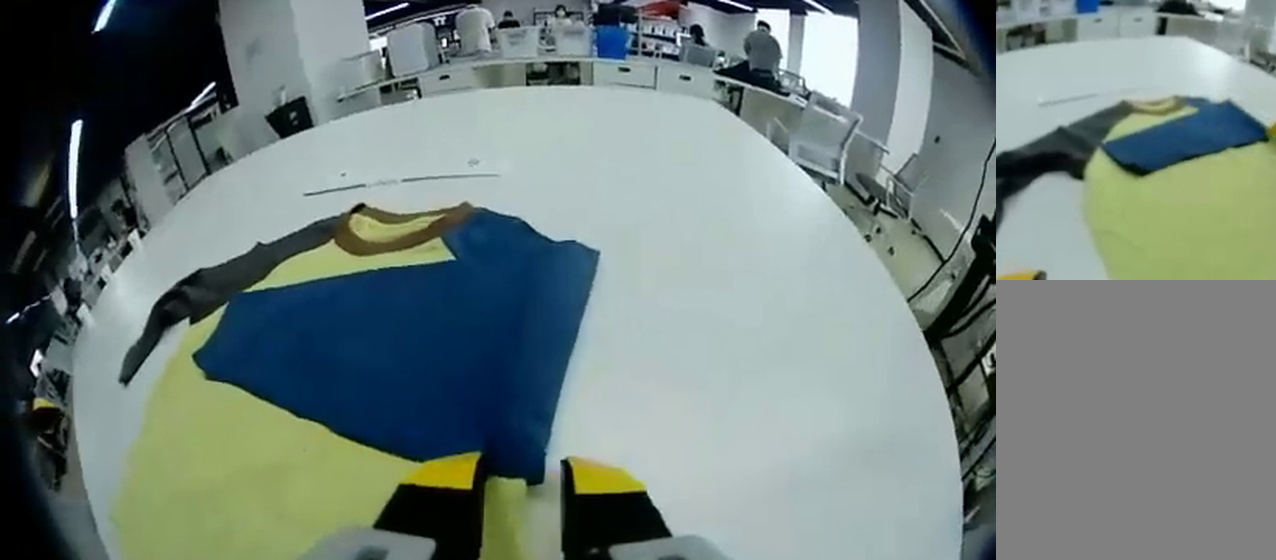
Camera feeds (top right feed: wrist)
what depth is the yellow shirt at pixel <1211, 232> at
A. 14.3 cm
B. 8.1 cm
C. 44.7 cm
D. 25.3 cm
D.

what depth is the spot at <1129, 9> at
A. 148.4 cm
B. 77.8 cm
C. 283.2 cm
C.

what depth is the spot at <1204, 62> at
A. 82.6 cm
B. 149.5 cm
A.

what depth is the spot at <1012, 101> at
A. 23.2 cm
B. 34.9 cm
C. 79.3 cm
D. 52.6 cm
D.

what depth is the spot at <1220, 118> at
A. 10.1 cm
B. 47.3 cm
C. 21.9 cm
B.

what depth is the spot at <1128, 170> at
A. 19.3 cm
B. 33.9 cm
B.

